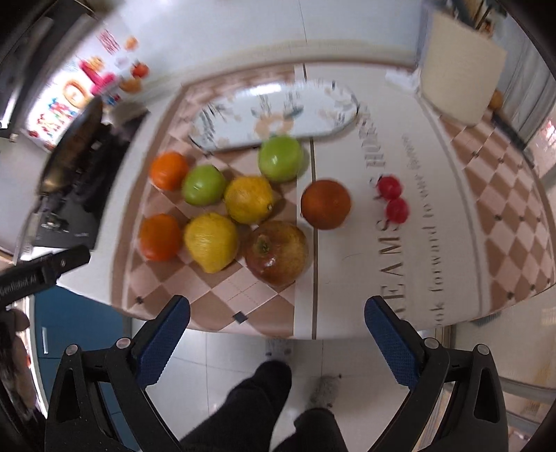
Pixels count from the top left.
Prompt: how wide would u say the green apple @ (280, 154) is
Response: roughly 2.1 inches

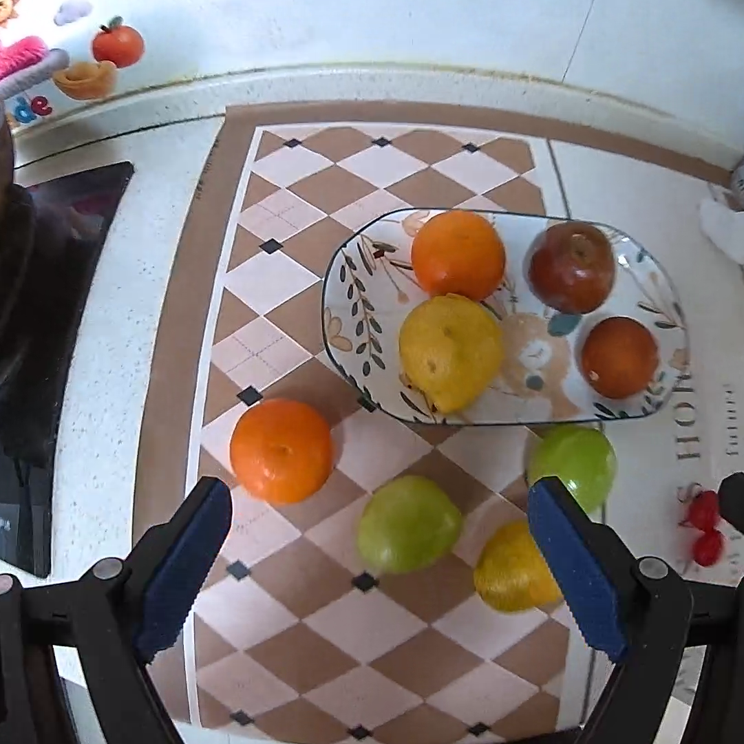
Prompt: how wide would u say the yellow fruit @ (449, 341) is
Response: roughly 2.4 inches

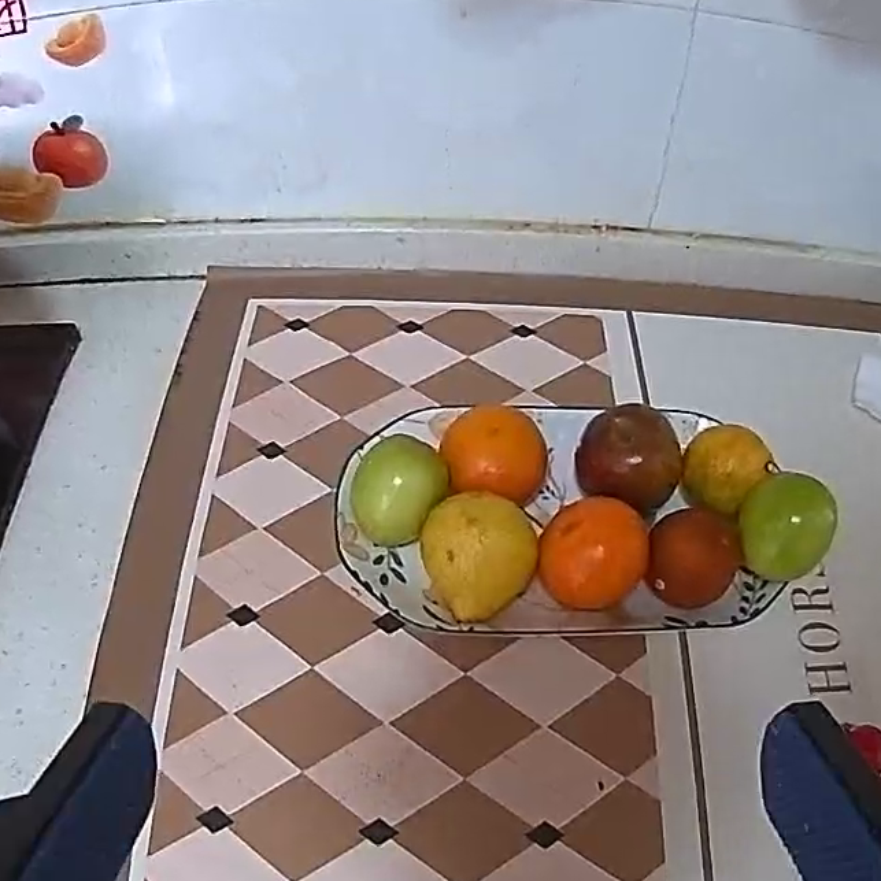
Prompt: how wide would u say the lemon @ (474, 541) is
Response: roughly 2.3 inches

